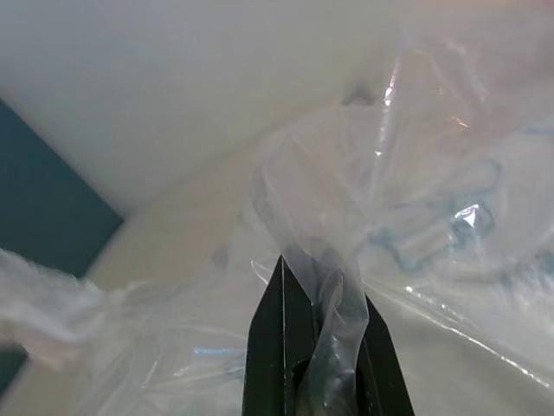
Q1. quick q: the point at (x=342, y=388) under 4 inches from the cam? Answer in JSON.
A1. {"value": true}

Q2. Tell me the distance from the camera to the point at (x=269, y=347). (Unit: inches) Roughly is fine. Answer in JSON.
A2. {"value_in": 3}

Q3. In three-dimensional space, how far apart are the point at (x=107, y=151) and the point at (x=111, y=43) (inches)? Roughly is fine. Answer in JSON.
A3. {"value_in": 11}

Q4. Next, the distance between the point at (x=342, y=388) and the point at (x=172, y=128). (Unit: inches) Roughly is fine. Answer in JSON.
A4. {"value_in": 36}

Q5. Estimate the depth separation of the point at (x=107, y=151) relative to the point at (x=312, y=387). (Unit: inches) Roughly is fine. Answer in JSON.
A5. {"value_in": 34}

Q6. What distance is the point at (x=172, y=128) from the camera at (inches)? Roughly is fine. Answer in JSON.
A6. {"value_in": 35}

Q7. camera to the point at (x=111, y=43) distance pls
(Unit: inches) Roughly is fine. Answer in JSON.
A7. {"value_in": 33}

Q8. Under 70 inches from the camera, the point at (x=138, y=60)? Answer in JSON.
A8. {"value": true}

